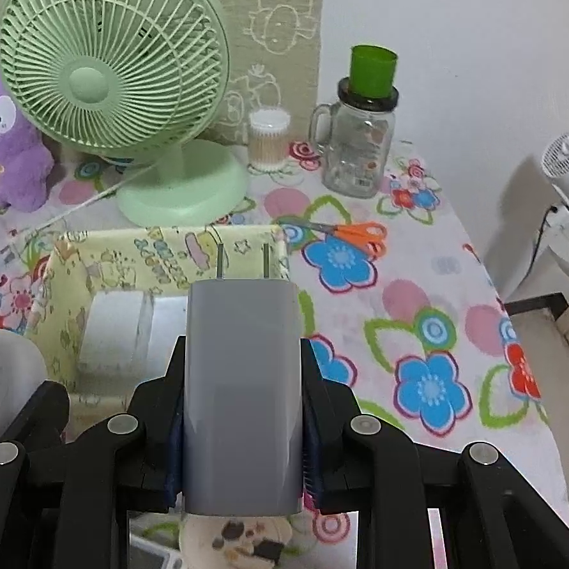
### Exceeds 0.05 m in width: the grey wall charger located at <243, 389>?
nope

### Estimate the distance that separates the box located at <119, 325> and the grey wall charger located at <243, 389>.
~27.4 cm

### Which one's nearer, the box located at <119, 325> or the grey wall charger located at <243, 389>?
the grey wall charger

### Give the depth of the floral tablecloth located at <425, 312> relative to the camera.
~37.2 cm

